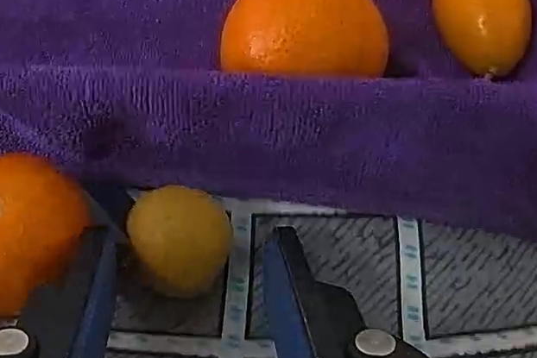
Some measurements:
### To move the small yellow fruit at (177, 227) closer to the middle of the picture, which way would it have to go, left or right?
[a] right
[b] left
[a]

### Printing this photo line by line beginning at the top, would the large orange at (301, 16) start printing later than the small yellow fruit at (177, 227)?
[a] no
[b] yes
[a]

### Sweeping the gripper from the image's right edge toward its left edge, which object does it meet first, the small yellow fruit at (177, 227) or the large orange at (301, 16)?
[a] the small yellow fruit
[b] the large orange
[b]

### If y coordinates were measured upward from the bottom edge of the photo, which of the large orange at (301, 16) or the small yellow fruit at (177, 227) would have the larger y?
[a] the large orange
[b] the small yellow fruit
[a]

